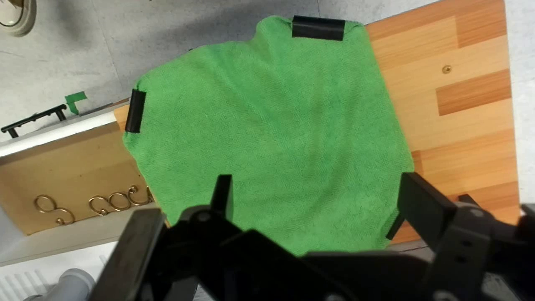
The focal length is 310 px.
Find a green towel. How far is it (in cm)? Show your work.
Position in the image: (268, 112)
Edge pixels: (153, 194), (392, 108)
Span in pixels = sqrt((392 - 153)^2 + (194 - 108)^2) = 254 px
Physical span ≈ 29.4 cm
Distance = focal length * physical span / span in pixels = 310 * 29.4 / 254 = 35.9 cm
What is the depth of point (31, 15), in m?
0.709
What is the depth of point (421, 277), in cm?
8.1
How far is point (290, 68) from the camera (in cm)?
31.6
